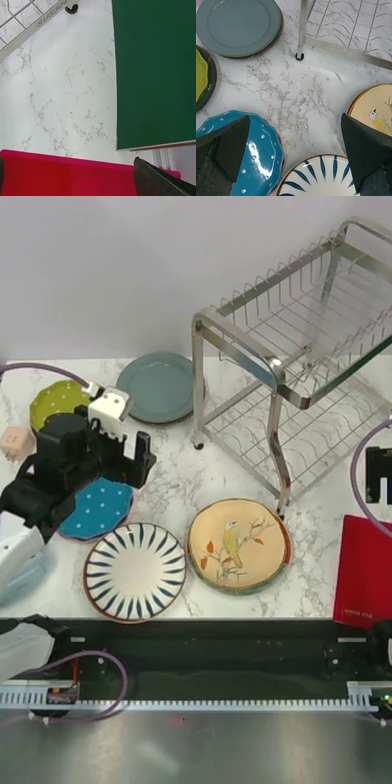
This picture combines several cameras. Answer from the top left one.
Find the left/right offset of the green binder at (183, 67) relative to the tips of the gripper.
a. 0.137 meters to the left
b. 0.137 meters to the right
b. 0.137 meters to the right
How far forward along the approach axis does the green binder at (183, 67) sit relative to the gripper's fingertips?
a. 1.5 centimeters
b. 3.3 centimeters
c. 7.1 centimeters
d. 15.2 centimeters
d. 15.2 centimeters
